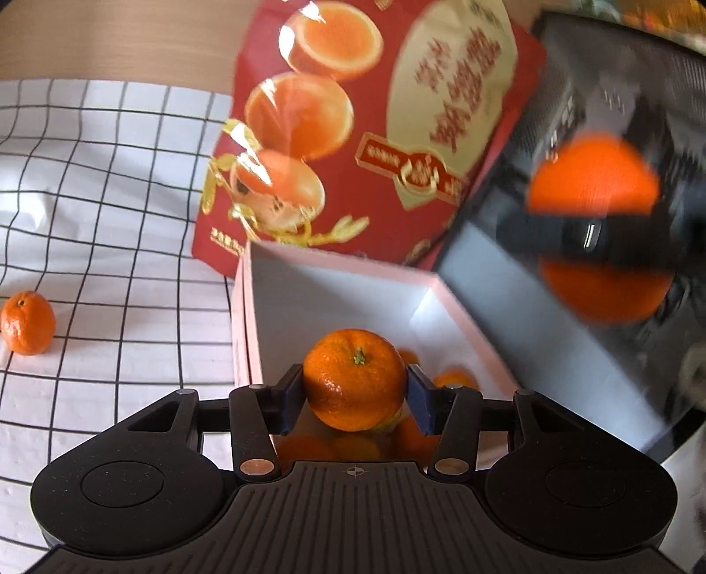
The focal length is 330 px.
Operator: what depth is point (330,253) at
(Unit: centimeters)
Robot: Looks like 28.3 cm.
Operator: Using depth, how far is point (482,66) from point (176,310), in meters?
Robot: About 0.347 m apart.
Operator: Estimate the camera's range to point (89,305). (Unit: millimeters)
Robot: Roughly 207 mm from the viewpoint.
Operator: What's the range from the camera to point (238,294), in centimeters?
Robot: Close to 24.5 cm.
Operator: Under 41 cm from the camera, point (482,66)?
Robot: Yes.
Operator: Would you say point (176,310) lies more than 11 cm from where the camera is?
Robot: Yes.
